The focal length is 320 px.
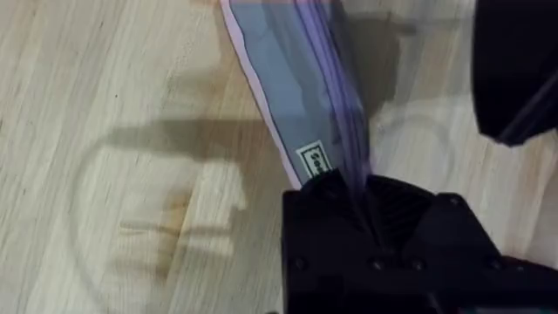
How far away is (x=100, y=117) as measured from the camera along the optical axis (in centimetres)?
24.7

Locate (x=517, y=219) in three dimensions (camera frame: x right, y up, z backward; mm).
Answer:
(231, -57, -305)

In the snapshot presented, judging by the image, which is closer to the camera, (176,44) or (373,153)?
(176,44)

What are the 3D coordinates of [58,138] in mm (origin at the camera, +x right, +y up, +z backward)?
(-166, 17, -242)

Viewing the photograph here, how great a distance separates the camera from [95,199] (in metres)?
0.245

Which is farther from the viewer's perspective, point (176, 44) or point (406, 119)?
point (406, 119)

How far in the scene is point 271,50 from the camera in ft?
0.723

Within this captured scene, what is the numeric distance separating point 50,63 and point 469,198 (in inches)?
14.69

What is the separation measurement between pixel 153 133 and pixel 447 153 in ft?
0.854

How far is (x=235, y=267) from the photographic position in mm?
261

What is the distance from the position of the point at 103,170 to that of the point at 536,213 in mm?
394

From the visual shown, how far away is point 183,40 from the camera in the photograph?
0.847ft

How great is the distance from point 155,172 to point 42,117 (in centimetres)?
9.2

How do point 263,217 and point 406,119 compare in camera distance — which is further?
point 406,119

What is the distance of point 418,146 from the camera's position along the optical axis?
28.9 cm

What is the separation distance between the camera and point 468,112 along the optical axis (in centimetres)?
29.8

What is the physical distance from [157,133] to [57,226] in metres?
0.102

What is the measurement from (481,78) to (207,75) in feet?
0.674

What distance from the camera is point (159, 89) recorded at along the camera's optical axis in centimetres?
25.4

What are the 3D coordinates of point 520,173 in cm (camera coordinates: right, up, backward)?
(23.5, -1.2, -30.6)

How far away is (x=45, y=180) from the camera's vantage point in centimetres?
24.0
